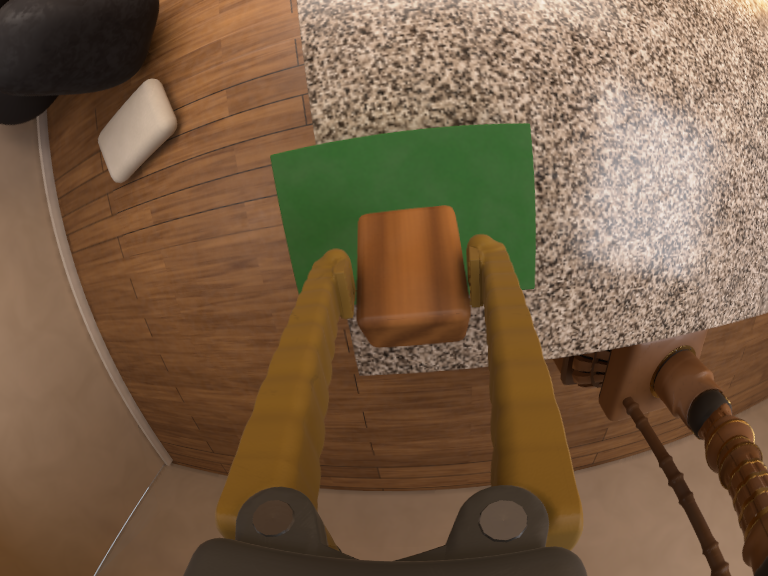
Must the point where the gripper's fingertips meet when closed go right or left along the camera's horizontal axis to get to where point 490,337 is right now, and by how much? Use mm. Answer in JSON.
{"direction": "right", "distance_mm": 24}

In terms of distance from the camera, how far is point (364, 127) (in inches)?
17.59

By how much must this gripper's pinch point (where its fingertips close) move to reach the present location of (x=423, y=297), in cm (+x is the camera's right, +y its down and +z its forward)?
(0.8, 1.9, -1.1)

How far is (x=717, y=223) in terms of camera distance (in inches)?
16.49

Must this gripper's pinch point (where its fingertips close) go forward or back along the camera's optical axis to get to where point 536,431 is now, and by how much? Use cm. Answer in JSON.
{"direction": "back", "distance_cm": 16.2}

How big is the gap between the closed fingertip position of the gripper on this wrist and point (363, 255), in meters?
0.037

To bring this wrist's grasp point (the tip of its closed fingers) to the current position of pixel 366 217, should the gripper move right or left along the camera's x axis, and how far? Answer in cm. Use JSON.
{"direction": "left", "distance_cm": 3.2}

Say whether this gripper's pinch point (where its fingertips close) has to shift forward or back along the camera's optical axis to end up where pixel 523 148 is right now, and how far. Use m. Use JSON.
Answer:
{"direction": "forward", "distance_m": 0.088}

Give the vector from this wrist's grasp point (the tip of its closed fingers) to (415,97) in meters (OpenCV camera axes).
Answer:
(0.027, -0.264, 0.190)

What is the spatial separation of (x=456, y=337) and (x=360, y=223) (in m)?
0.117

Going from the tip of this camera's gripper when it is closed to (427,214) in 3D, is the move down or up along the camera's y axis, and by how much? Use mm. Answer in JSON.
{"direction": "up", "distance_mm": 45}

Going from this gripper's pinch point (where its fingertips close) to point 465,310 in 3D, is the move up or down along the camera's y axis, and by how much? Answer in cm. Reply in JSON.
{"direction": "down", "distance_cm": 2.7}

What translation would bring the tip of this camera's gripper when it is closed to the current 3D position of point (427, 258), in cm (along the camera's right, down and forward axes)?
(1.3, -0.9, 0.2)

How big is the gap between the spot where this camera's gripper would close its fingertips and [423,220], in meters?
0.045

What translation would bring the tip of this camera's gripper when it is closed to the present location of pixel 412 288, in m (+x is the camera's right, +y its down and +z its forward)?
(0.001, 0.013, -0.007)

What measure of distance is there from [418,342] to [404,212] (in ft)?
0.338

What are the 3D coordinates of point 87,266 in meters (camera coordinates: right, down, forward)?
(-2.100, -0.152, 1.671)

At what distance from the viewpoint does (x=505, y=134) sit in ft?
1.042

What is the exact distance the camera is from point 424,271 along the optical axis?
230 millimetres

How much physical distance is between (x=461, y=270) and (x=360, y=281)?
72 millimetres
